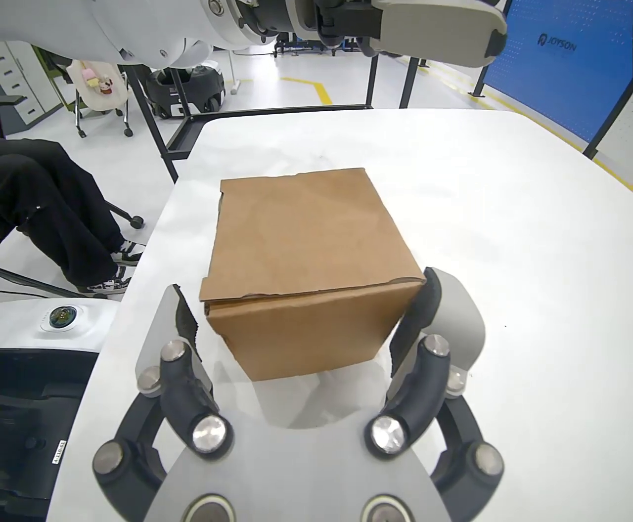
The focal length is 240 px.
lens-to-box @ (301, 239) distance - 4 inches
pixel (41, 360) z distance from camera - 15 inches
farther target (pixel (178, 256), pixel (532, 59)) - Pixel (532, 59)
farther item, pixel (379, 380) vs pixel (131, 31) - Pixel (131, 31)
